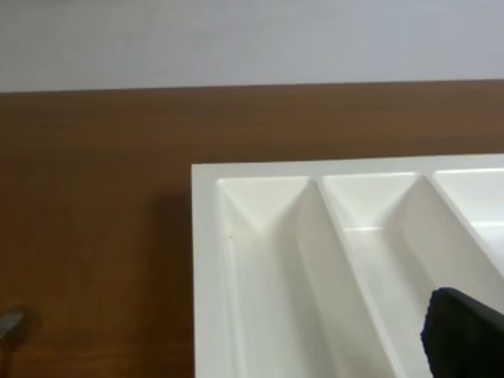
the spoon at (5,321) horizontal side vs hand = left
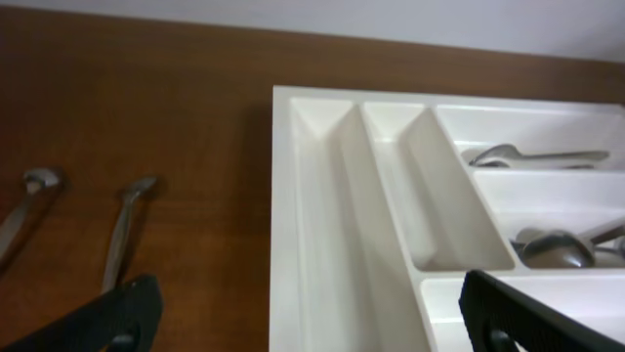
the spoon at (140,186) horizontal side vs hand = left
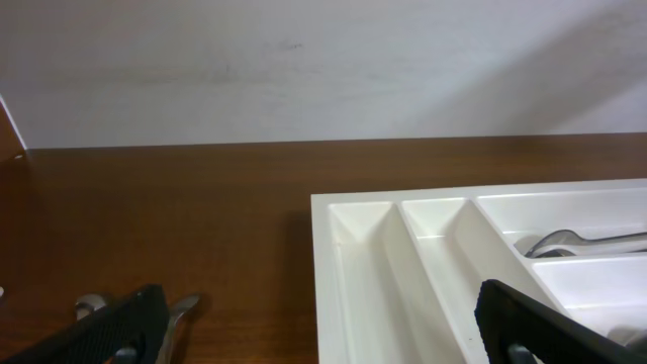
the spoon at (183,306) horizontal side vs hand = left
